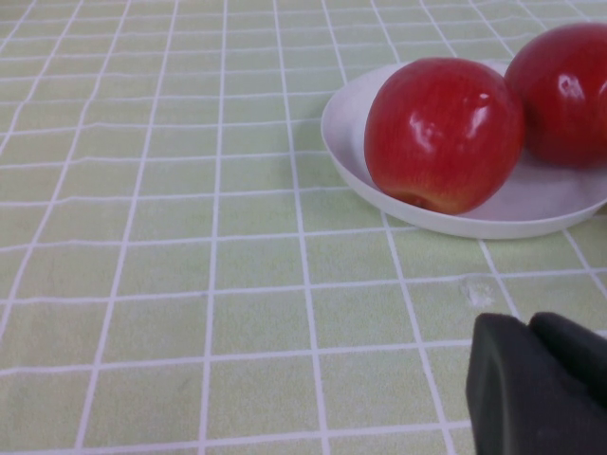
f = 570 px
- 3D distance between the surface at x=384, y=384 and the white plate at x=531, y=213: 14.3 cm
- sensor-to-surface at x=554, y=249 distance: 30.4 cm
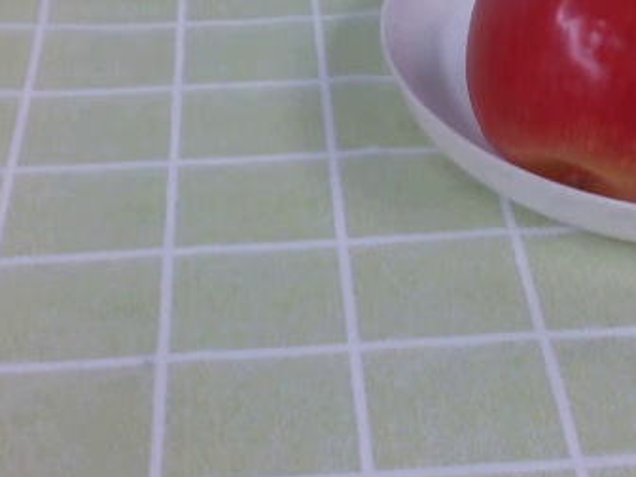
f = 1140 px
- 3D distance between the surface at x=141, y=292 and the surface at x=277, y=438: 6.2 cm
- sensor-to-surface at x=141, y=292 distance: 30.6 cm
